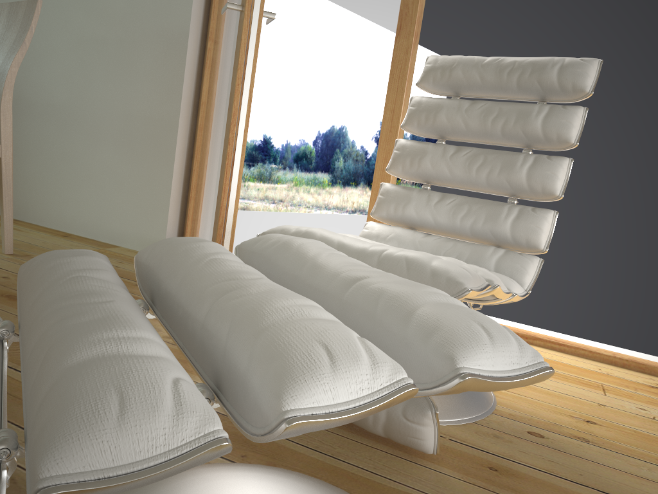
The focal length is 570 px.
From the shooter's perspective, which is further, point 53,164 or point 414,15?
point 53,164

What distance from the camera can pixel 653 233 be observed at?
1.96 m

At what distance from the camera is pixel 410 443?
3.70 feet

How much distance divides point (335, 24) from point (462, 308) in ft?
73.9

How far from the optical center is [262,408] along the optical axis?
1.45ft

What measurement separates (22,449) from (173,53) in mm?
2407

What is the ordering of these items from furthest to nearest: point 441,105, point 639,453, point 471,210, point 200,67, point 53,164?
point 53,164, point 200,67, point 441,105, point 471,210, point 639,453

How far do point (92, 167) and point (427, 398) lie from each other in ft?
7.60

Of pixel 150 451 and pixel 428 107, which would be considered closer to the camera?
pixel 150 451

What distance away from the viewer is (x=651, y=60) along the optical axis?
194 centimetres

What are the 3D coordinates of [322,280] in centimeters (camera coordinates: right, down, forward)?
(-1, 6, 73)

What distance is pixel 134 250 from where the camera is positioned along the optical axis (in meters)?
2.75

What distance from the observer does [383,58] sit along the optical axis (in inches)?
959

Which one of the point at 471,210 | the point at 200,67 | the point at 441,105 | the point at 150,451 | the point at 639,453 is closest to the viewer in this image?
the point at 150,451

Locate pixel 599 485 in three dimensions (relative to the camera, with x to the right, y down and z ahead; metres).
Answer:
(0.54, 0.51, 1.15)

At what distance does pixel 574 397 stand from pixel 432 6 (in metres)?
1.53

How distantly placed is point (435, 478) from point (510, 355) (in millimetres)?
651

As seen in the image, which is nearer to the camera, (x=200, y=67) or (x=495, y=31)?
(x=495, y=31)

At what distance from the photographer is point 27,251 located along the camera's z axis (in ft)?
7.89

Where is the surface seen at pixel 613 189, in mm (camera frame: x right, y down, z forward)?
(1002, -142, 2007)

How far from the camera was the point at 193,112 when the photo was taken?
106 inches

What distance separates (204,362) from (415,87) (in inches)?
75.5

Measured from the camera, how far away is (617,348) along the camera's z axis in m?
2.02
